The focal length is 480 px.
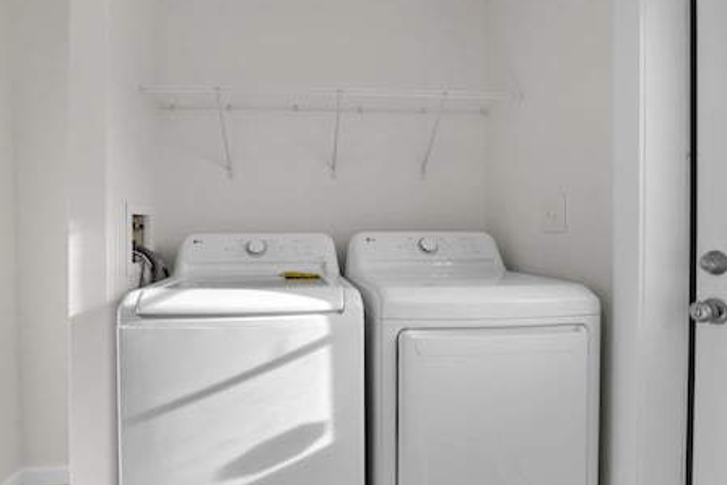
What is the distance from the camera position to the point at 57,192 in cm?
194

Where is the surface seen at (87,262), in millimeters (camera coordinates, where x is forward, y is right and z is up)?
(1337, -803, -59)

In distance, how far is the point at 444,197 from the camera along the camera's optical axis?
87.8 inches

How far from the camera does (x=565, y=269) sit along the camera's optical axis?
1.71 metres

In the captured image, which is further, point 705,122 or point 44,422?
point 44,422

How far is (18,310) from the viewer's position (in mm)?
1931

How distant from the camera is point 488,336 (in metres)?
1.38

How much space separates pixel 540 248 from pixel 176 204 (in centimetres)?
148

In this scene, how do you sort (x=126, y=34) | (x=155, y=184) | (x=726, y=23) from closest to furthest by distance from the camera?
(x=726, y=23), (x=126, y=34), (x=155, y=184)

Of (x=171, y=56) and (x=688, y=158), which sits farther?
(x=171, y=56)

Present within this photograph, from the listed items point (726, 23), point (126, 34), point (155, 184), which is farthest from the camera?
point (155, 184)

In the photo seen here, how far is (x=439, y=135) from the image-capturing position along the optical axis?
2.21m

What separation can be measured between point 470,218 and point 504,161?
0.99 ft

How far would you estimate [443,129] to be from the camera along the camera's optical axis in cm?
221

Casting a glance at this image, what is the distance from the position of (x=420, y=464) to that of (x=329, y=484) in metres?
0.26

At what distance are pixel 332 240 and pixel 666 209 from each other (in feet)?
3.87

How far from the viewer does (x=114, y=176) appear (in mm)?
1401

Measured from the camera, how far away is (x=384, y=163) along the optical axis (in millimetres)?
2175

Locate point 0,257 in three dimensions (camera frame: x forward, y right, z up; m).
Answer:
(1.82, -1.45, -0.06)

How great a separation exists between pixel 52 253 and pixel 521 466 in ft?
6.31

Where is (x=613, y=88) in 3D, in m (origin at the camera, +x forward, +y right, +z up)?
(1.43, 0.71, 0.44)

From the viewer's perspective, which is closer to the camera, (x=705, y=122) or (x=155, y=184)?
(x=705, y=122)

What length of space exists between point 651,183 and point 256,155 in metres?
1.44
